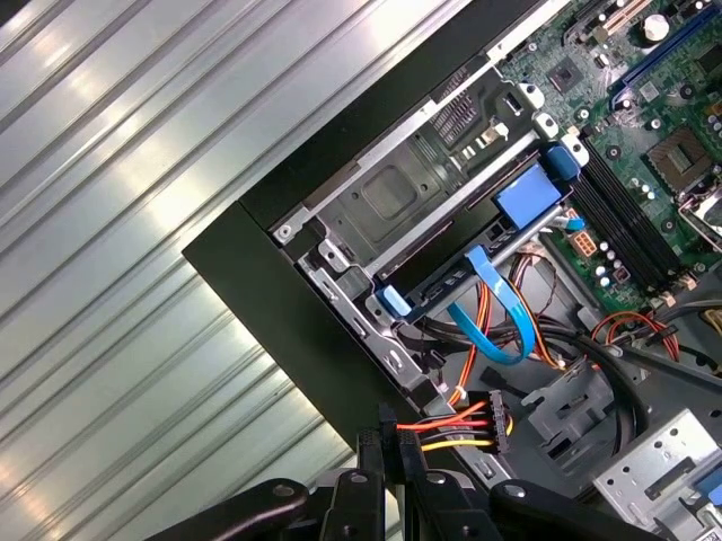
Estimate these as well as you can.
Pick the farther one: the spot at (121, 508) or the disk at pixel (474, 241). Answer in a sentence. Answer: That would be the spot at (121, 508).
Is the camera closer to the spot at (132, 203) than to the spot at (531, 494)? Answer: nope
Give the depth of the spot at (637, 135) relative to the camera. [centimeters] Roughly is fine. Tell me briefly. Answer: Depth: 35 cm.
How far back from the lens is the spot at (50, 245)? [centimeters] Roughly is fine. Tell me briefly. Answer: Close to 37 cm.
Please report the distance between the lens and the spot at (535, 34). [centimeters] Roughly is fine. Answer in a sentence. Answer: It's roughly 34 cm from the lens.
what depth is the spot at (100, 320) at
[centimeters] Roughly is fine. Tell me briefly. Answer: 38 cm from the camera.
